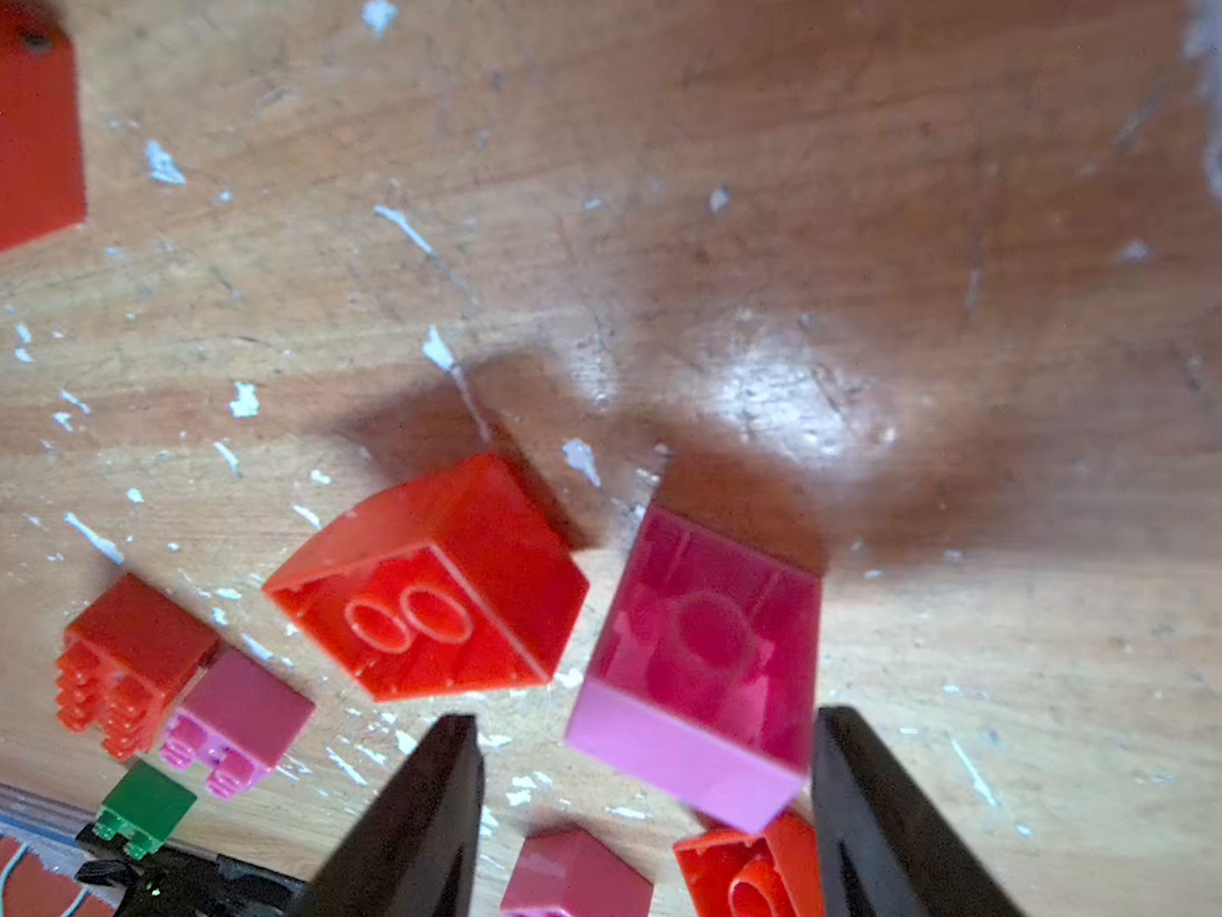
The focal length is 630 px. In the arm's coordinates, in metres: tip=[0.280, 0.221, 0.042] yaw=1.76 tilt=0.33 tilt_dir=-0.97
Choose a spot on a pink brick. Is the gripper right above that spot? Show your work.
Pink brick: at (693, 710)
Spot straight below the gripper: (650, 744)
Error right in the picture ~ 0.007 m
Error up in the picture ~ 0.015 m
Picture right, in the arm's axes = (cos(yaw), sin(yaw)) = (cos(1.76), sin(1.76)) = (-0.188, 0.982)
Picture up, in the arm's axes = (-sin(yaw), cos(yaw)) = (-0.982, -0.188)
Move = error right * picture right + error up * picture up = 0.007 * (-0.188, 0.982) + 0.015 * (-0.982, -0.188) = (-0.016, 0.004) m
Target = tip + move = (0.280, 0.221) + (-0.016, 0.004) = (0.264, 0.225) m
Length of the move = sqrt((-0.016)**2 + 0.004**2) = 0.016 m
Lined up (within 0.02 m)? 0.016 < 0.02, so yes
